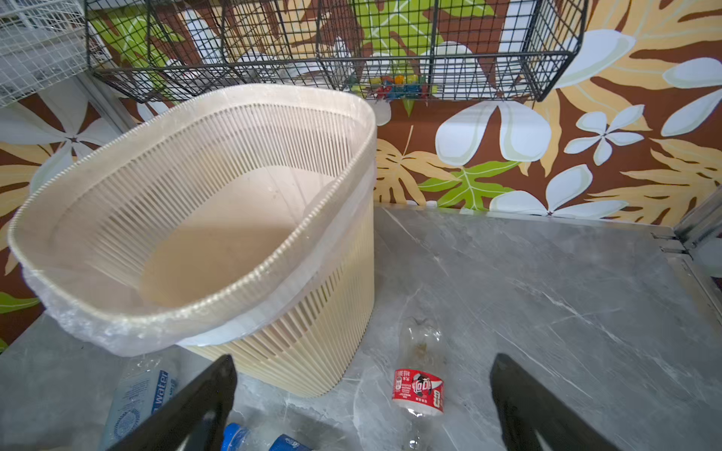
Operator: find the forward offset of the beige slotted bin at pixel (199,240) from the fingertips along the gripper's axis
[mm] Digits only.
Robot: 224
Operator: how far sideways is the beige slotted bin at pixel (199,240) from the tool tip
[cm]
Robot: left 20
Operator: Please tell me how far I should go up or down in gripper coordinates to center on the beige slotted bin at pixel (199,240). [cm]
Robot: down 8
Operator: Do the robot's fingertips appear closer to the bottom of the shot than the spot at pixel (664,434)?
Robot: no
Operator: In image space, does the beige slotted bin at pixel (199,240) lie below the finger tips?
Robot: no
